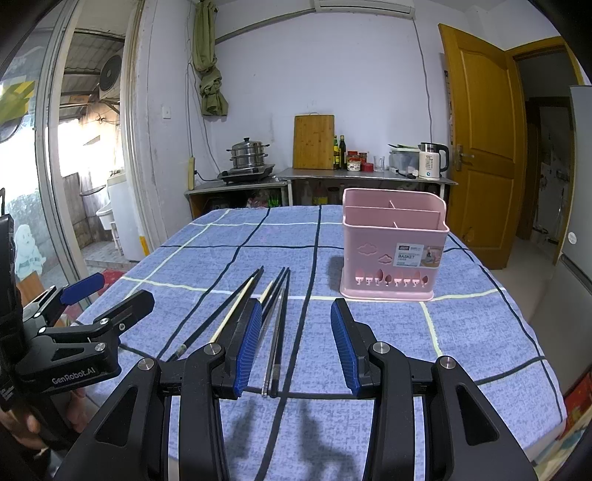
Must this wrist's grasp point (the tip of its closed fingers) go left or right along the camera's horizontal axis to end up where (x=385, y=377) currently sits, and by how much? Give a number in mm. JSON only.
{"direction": "right", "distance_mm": 28}

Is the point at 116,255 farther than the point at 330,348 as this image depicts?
Yes

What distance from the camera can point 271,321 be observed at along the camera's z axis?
0.29 meters

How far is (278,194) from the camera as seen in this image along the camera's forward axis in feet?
4.79

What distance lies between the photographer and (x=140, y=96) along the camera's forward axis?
89.8cm

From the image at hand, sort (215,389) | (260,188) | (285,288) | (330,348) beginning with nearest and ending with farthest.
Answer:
(215,389) → (330,348) → (285,288) → (260,188)

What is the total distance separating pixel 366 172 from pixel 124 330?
64.16 inches

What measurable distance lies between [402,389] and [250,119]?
1.96 m

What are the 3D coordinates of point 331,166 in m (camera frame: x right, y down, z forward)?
(0.278, -0.618, 1.616)

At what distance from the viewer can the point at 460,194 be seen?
125.7cm

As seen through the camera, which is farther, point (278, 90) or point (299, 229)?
point (278, 90)

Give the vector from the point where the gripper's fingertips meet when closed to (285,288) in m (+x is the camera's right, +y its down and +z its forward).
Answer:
(-0.016, 0.025, 0.220)

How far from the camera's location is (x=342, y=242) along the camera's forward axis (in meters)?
0.48

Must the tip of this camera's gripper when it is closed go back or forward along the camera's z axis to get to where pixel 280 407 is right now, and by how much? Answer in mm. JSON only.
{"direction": "forward", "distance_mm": 44}

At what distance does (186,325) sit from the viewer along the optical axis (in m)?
0.28

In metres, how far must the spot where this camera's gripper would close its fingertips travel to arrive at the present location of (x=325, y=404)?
0.12

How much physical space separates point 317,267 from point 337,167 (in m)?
1.44

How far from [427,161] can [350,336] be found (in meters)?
1.46

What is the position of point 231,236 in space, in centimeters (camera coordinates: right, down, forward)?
(-15.8, -3.1, 55.5)

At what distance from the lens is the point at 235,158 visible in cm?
147.3

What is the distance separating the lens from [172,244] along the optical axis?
53.9cm

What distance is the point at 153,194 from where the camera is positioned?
119.0cm

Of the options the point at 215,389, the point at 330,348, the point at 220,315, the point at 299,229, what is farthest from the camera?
the point at 299,229

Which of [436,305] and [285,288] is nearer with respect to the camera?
[436,305]

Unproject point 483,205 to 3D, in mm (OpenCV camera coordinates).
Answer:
(1409, -324, 1247)

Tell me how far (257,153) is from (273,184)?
0.32 meters

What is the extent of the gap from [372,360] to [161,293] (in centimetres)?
38.2
